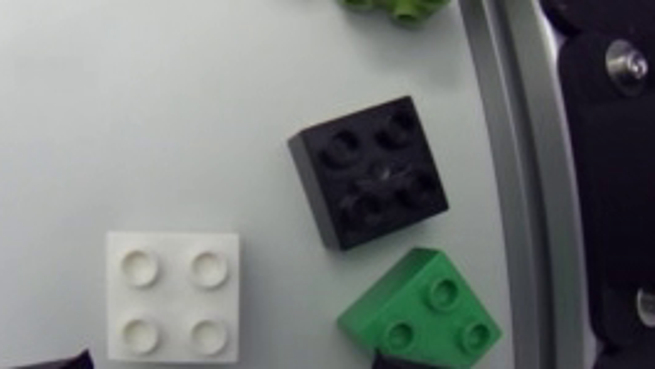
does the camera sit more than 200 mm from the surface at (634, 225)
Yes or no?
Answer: No
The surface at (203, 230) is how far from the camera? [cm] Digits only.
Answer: 14.7
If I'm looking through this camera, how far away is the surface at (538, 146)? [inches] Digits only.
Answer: 5.8
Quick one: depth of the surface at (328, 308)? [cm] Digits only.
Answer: 15.5
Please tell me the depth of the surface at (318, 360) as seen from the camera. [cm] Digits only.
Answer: 15.3
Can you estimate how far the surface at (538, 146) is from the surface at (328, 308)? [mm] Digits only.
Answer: 74
